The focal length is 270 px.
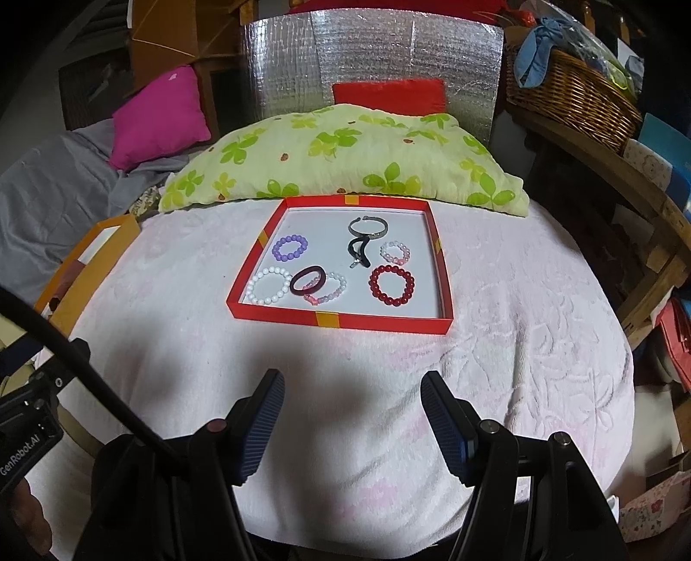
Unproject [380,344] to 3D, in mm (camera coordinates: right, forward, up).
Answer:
(33, 287, -44)

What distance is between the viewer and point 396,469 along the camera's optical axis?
20.7 cm

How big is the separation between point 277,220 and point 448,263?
11.47 inches

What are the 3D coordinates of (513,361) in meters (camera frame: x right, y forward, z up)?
(0.192, 0.266, -0.068)

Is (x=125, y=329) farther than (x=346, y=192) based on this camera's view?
No

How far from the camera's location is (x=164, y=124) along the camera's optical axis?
1.795ft

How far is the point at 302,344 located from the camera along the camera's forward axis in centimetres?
29.0

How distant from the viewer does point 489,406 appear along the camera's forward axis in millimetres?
235

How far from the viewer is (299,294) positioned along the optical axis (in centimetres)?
33.2

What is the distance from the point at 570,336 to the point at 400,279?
0.895ft

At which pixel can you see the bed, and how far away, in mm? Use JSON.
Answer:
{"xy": [497, 345], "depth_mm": 284}

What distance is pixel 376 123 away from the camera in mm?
584

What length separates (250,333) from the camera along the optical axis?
30.0cm

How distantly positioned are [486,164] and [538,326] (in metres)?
0.388

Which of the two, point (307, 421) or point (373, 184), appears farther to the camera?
point (373, 184)

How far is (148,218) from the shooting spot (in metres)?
0.546

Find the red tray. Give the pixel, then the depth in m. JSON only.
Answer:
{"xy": [341, 322], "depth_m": 0.290}

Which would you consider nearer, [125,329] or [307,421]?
[307,421]

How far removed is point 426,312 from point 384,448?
16.6cm
